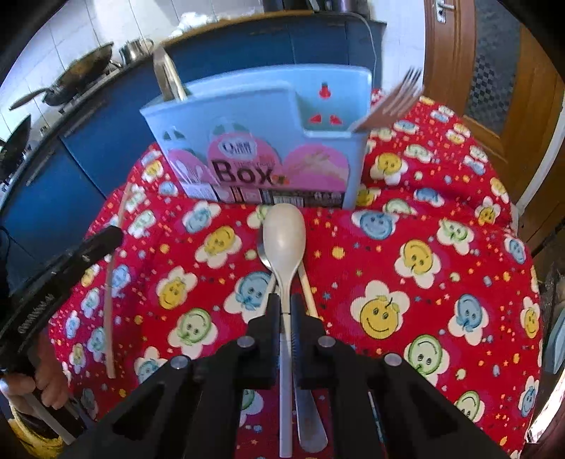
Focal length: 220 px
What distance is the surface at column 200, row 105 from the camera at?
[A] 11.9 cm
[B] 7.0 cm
A
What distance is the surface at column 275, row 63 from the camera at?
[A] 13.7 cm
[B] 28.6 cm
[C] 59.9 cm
C
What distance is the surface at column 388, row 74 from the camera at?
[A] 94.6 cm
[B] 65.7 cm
A
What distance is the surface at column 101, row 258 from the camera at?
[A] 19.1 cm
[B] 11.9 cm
B
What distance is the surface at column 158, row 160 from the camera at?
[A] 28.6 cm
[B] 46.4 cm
A
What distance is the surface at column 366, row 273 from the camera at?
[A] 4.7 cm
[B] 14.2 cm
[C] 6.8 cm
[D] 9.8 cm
B
